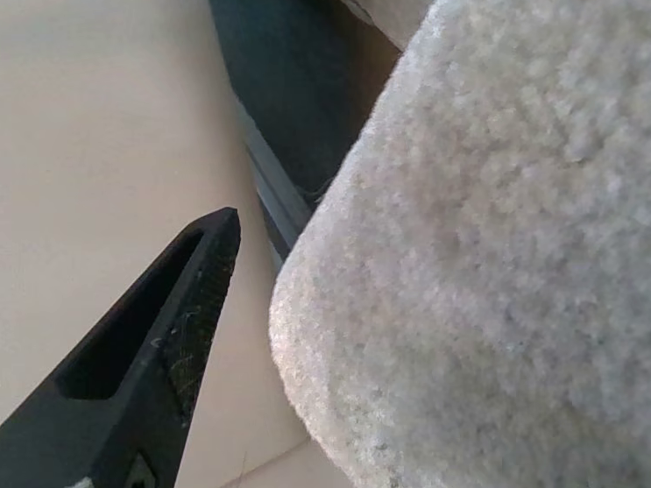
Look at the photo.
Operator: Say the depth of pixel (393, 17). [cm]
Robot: 36.6 centimeters
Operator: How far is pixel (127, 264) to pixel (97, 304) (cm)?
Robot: 3.5 centimeters
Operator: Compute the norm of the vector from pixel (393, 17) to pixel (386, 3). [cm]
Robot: 1.0 centimeters
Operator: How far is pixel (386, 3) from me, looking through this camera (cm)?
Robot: 36.6 centimeters
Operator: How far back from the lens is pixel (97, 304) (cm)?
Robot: 37.3 centimeters
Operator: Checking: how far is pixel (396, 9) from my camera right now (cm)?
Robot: 35.9 centimeters
